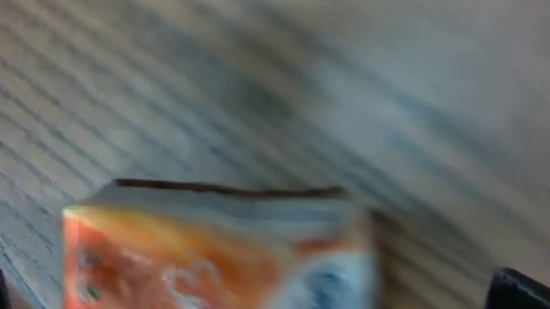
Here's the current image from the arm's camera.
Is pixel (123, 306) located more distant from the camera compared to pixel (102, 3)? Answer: No.
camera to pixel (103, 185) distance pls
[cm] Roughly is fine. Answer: 14
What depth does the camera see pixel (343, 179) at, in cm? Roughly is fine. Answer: 14
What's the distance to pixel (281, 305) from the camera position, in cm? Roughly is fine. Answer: 11
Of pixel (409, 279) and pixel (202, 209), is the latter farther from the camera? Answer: No.
